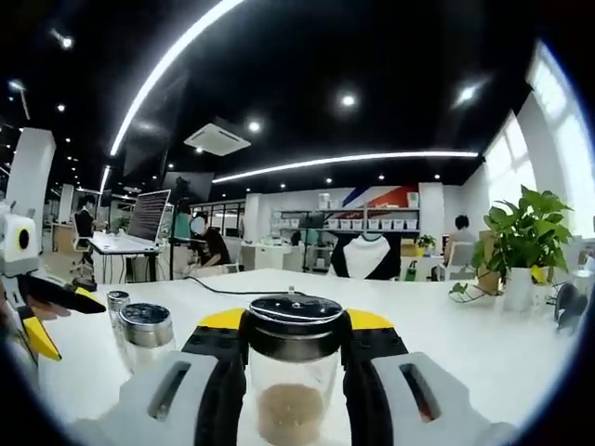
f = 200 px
How far from the camera would you say the spot at (x=372, y=199) is?
Options: 5.16 m | 10.34 m | 2.58 m
5.16 m
Which sits further from the lens, the spot at (x=311, y=228) or the spot at (x=230, y=85)?
Options: the spot at (x=230, y=85) | the spot at (x=311, y=228)
the spot at (x=311, y=228)
What's the range from the camera to the spot at (x=379, y=151)?
Options: 7.86 m | 3.84 m | 1.88 m | 16.06 m
3.84 m
Which is further off, the spot at (x=225, y=136) or the spot at (x=271, y=347)?
Options: the spot at (x=225, y=136) | the spot at (x=271, y=347)
the spot at (x=225, y=136)
What is the depth value of the spot at (x=432, y=251)?
Options: 16.99 m | 2.41 m | 4.62 m | 8.86 m
2.41 m
